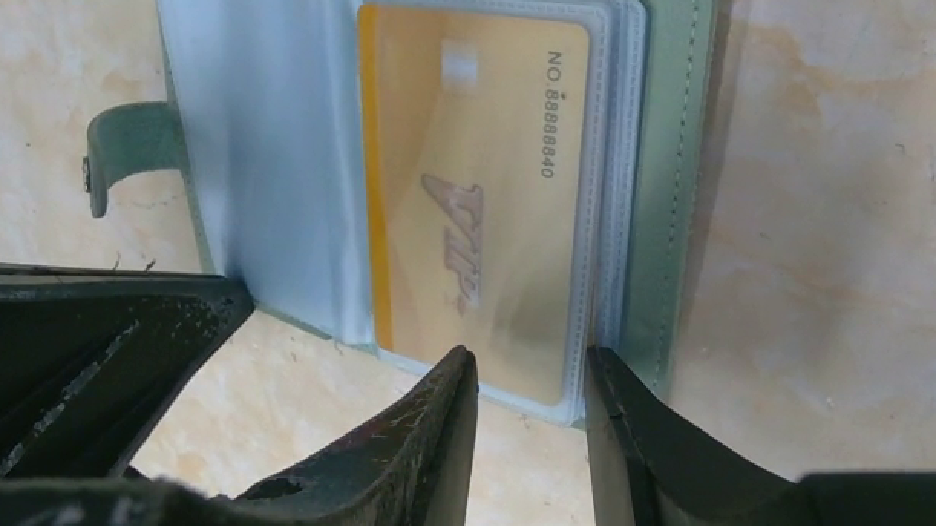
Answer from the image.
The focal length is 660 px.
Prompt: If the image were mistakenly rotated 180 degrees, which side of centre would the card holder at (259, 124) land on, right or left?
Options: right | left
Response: right

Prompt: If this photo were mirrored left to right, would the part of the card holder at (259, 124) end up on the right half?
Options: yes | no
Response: yes

